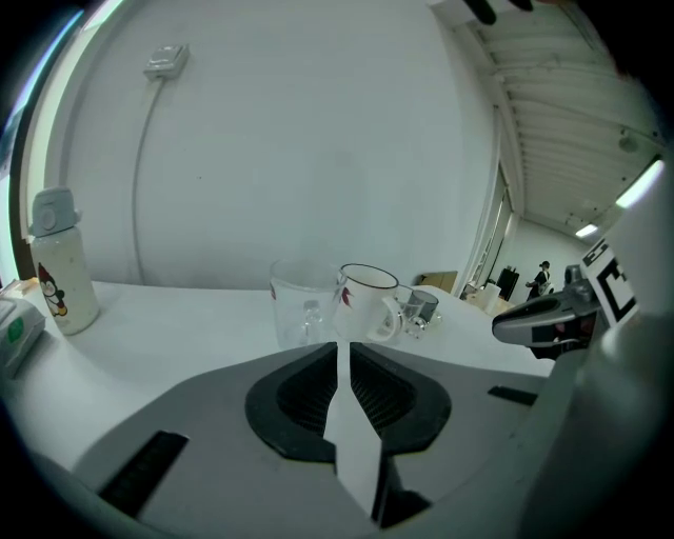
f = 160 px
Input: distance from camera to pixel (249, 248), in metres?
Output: approx. 0.359 metres
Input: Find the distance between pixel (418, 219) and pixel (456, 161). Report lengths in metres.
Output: approx. 0.453 metres
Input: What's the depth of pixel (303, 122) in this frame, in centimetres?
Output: approx. 29.9 centimetres
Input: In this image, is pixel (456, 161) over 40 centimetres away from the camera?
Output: yes
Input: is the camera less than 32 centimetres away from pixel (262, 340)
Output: yes
